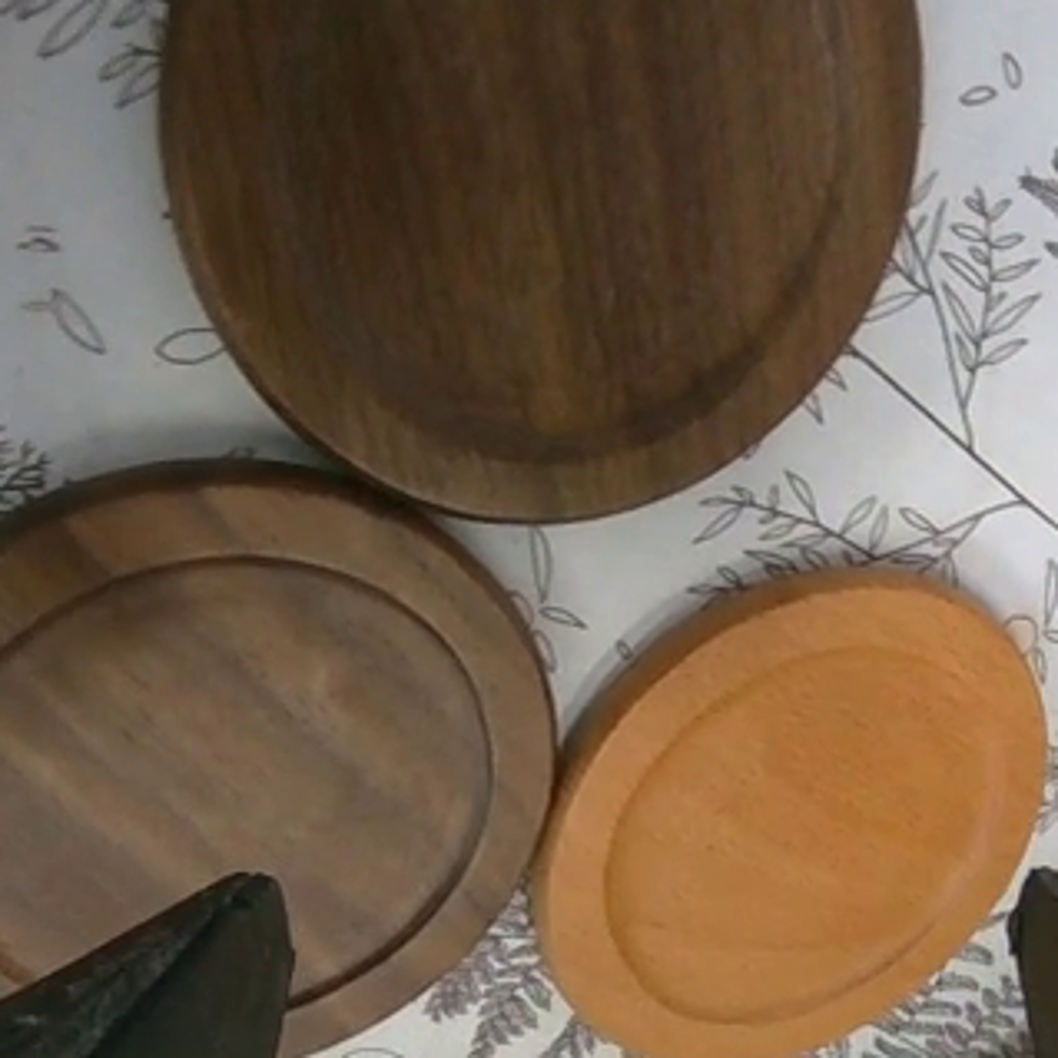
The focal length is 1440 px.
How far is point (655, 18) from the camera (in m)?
0.16
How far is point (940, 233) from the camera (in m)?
0.19
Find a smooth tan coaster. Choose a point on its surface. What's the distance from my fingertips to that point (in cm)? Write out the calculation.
Where the fingertips would meet: at (648, 900), depth ≈ 14.9 cm
Smooth tan coaster: at (804, 774), depth ≈ 21.9 cm
Ahead = object depth - fingertip depth = 21.9 - 14.9 = 7.0 cm
Right of the fingertips ≈ 2.3 cm
Down from the fingertips ≈ -1.0 cm
Distance = √(ahead² + right² + down²) = √(7.0² + 2.3² + (-1.0)²) = 7.4 cm
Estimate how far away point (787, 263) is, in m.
0.18
